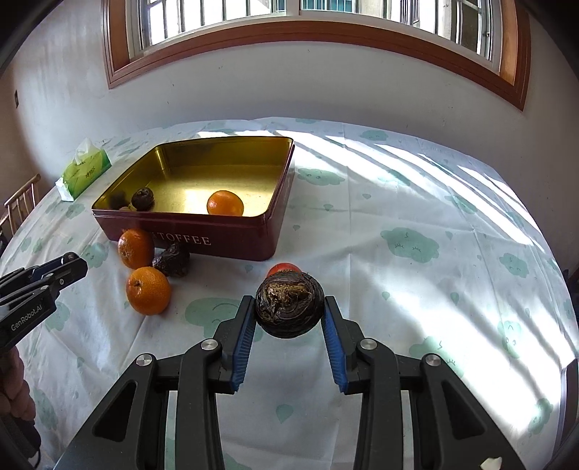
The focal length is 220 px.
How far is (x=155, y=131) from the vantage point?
1.692 feet

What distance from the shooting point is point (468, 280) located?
0.177m

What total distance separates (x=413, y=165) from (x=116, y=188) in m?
0.481

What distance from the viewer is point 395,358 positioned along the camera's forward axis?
6.6 cm

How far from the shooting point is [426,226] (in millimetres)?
231

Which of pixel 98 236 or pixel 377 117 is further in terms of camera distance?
pixel 377 117

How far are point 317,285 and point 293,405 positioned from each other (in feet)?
0.280

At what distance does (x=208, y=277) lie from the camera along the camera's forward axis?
0.622ft

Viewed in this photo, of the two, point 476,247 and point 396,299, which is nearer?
point 396,299

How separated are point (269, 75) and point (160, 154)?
41.6 cm

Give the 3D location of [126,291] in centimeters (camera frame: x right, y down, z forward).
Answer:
(-13.2, 3.8, 14.5)

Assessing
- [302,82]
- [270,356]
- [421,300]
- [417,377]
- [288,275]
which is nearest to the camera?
[417,377]

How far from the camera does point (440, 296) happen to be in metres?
0.169

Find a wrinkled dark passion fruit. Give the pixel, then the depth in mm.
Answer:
(288,304), 106 mm

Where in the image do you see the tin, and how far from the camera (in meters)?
[232,239], 0.185 meters

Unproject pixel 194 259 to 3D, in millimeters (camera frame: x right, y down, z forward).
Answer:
(-92, 13, 203)

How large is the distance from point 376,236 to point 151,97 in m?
0.886

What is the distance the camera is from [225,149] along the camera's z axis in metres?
0.306

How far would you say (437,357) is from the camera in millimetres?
63

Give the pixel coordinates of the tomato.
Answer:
(284,268)
